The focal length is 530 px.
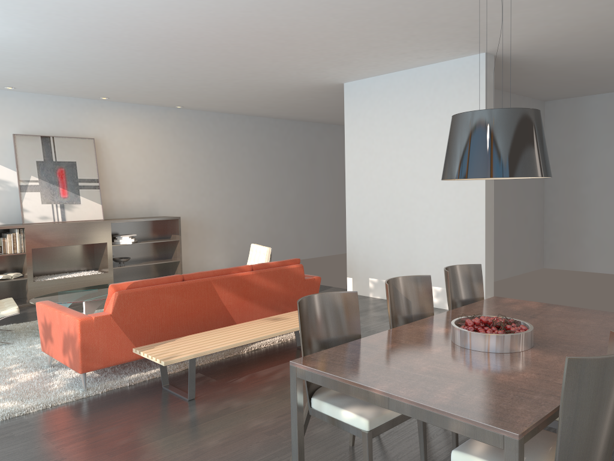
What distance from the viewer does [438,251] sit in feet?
22.6

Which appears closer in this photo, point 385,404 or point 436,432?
point 385,404

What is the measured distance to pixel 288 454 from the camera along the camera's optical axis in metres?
3.15

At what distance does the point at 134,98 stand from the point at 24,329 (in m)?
4.22

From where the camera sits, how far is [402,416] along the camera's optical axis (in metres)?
2.68

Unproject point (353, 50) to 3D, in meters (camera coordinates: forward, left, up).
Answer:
(6.07, -0.53, 2.00)

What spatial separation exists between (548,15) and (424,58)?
68.3 inches

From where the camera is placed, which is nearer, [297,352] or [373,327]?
[297,352]

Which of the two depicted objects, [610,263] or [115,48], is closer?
[115,48]

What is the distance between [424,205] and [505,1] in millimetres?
2956

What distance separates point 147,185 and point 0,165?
235cm

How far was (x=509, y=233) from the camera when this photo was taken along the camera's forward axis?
360 inches

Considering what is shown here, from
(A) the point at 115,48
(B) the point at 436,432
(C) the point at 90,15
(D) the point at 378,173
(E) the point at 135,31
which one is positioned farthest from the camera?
(D) the point at 378,173

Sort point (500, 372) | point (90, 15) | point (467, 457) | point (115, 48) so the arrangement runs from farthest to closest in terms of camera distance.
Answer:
point (115, 48) > point (90, 15) > point (500, 372) > point (467, 457)

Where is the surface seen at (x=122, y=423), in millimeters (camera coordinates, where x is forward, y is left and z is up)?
(3632, 1259, -1349)

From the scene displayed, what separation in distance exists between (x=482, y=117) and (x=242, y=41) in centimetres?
360

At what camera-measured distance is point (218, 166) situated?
10557 mm

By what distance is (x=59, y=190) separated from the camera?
8.21m

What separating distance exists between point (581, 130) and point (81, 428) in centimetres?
931

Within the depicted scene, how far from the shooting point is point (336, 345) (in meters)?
3.08

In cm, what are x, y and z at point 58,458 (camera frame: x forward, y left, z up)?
(317, 148, -138)

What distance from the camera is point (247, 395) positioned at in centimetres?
409

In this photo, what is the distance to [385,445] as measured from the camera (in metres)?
3.25
